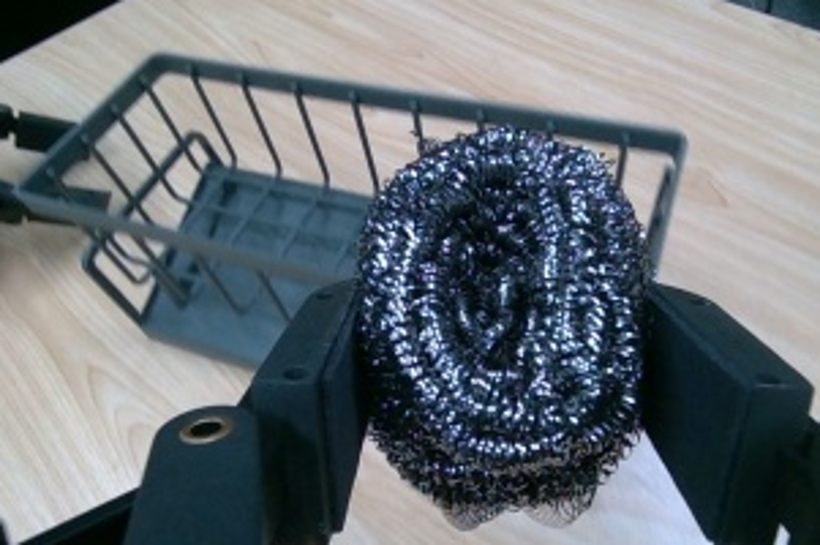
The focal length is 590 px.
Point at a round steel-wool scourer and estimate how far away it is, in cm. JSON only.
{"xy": [502, 262], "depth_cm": 9.1}
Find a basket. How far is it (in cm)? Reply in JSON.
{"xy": [262, 211], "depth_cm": 29.4}
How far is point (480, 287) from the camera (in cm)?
9.1
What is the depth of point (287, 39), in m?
0.443
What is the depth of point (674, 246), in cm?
30.1
